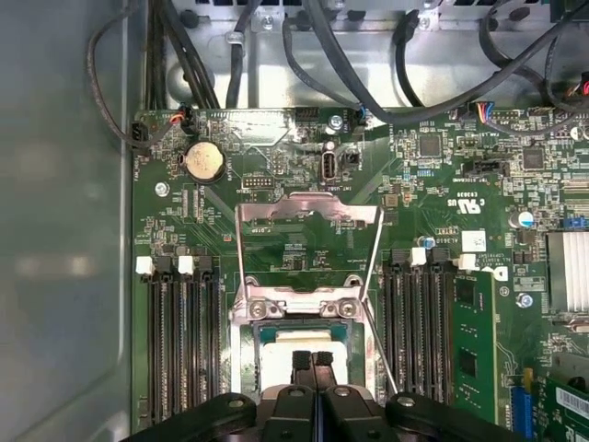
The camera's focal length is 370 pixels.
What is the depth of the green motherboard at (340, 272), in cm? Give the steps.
True span ≈ 22.0 cm
Edge pixels: (136, 270), (568, 275)
Apparent span = √((568 - 136)² + (275 - 270)²) = 432 px
Depth = focal length · true span / apparent span = 370 · 22.0 / 432 = 18.8 cm
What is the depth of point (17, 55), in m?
0.114
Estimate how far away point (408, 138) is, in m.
0.201
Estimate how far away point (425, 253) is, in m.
0.185
